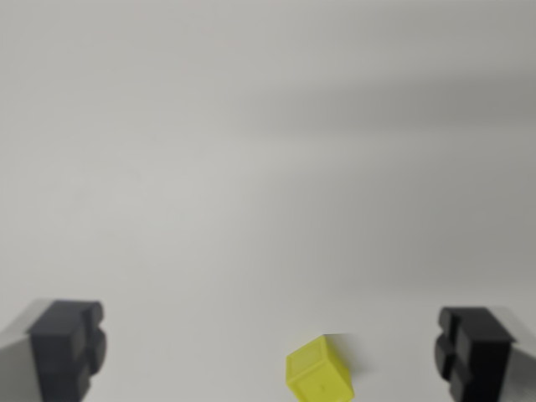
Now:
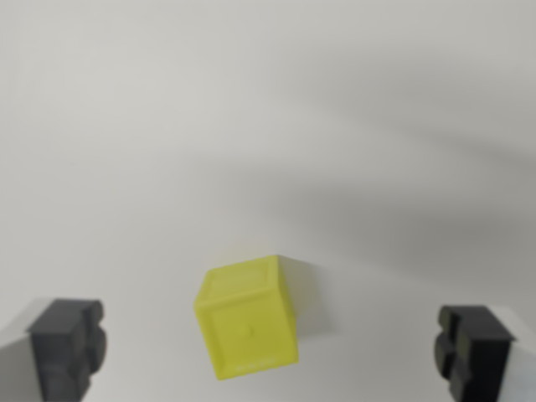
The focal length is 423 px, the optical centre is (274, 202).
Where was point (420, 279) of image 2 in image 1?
[414, 323]
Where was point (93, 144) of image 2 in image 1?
[201, 305]
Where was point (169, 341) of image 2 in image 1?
out of view
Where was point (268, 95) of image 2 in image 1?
[287, 248]
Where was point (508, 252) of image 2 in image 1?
[461, 290]
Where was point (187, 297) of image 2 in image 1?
[280, 376]
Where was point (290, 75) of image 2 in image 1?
[295, 234]
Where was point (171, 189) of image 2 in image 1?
[251, 316]
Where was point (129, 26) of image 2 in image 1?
[203, 239]
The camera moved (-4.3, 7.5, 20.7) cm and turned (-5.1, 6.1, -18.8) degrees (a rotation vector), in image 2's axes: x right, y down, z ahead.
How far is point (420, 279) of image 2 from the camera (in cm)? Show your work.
Match in image 1: (414, 323)
Lens distortion: small
Corrected for the turn = (414, 323) rotated by (5.1, -6.1, 18.8) degrees = (326, 311)
Parallax in x = 326 - 420 = -94 px
Pixels from centre = 326 - 274 = 52 px
Depth = (focal length · move right - pixels from centre · move ahead) / parallax = (423 · (-4.3) - 52 · 20.7) / (-94) = (-1818.9 - 1076.4) / (-94) = -2895.3 / (-94) = 30.8 cm
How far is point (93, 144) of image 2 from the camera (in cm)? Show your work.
Match in image 1: (201, 305)
Lens distortion: small
Corrected for the turn = (201, 305) rotated by (5.1, -6.1, 18.8) degrees = (132, 232)
Parallax in y = 232 - 144 = 88 px
Pixels from centre = 232 - 202 = 30 px
Depth = (focal length · move down - pixels from centre · move ahead) / parallax = (423 · 7.5 - 30 · 20.7) / 88 = (3172.5 - 621) / 88 = 2551.5 / 88 = 29.0 cm
